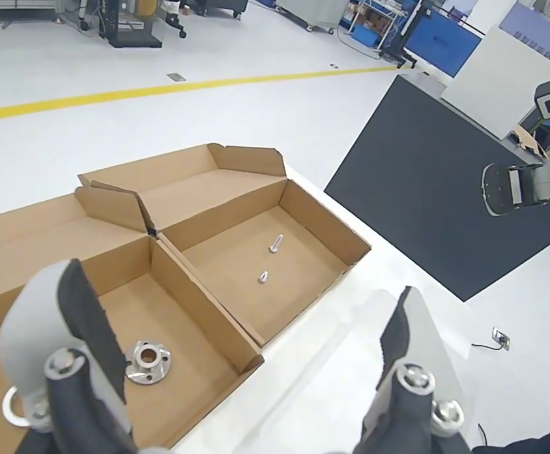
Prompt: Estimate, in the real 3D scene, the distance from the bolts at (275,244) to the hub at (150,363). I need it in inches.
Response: 11.8 inches

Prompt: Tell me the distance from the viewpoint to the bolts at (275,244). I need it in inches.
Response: 22.5 inches

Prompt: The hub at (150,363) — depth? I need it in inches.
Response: 13.7 inches

